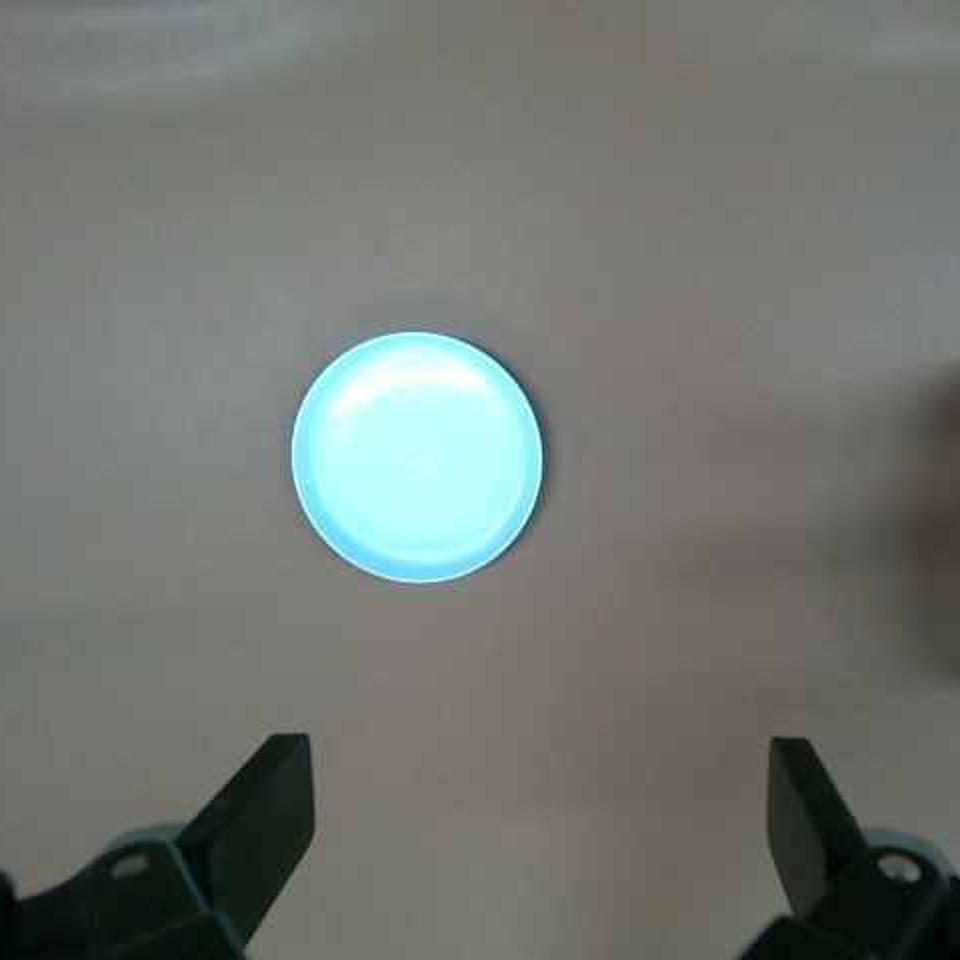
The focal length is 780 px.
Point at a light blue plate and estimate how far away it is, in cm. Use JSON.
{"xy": [415, 431], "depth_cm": 58.3}
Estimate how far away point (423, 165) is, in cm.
56.3
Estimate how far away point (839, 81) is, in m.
0.56
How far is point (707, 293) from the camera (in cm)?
57.4
